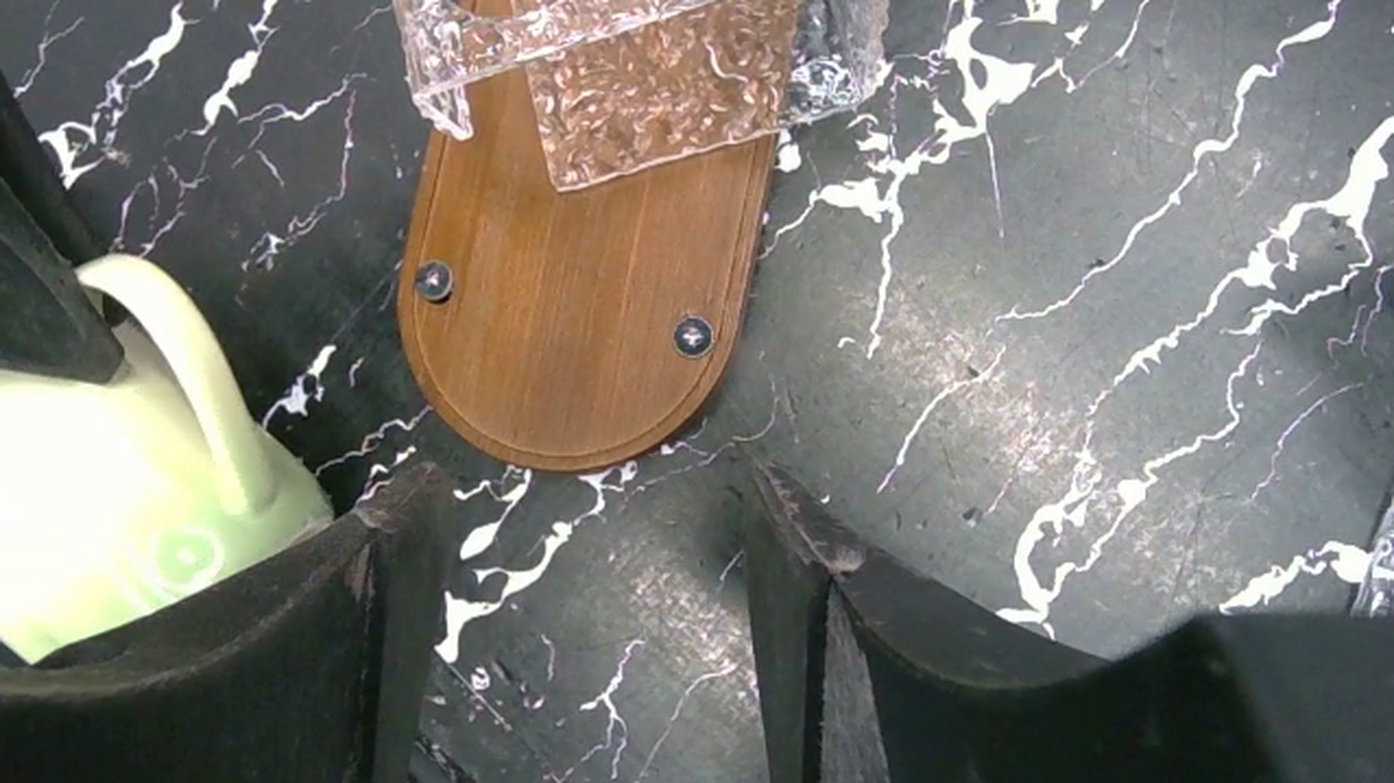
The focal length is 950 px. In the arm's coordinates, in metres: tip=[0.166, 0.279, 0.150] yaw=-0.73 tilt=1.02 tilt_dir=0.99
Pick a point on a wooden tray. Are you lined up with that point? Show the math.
Wooden tray: pixel (559, 378)
Spot straight below the gripper: (716, 493)
Error right in the image ≈ -0.039 m
Error up in the image ≈ 0.032 m
Image right, in the arm's axes = (cos(yaw), sin(yaw)) = (cos(-0.73), sin(-0.73)) = (0.745, -0.667)
Image up, in the arm's axes = (-sin(yaw), cos(yaw)) = (0.667, 0.745)
Move = error right * image right + error up * image up = -0.039 * (0.745, -0.667) + 0.032 * (0.667, 0.745) = (-0.008, 0.050) m
Goal = tip + move = (0.166, 0.279) + (-0.008, 0.050) = (0.158, 0.329) m
Distance to move = sqrt((-0.008)^2 + 0.050^2) = 0.051 m
Lined up (within 0.02 m)? 0.051 >= 0.02, so no
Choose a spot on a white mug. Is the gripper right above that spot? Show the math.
White mug: pixel (70, 502)
Spot straight below the gripper: (716, 493)
Error right in the image ≈ -0.149 m
Error up in the image ≈ -0.001 m
Image right, in the arm's axes = (cos(yaw), sin(yaw)) = (cos(-0.73), sin(-0.73)) = (0.745, -0.667)
Image up, in the arm's axes = (-sin(yaw), cos(yaw)) = (0.667, 0.745)
Move = error right * image right + error up * image up = -0.149 * (0.745, -0.667) + (-0.001) * (0.667, 0.745) = (-0.112, 0.099) m
Goal = tip + move = (0.166, 0.279) + (-0.112, 0.099) = (0.054, 0.378) m
Distance to move = sqrt((-0.112)^2 + 0.099^2) = 0.149 m
Lined up (within 0.02 m)? 0.149 >= 0.02, so no
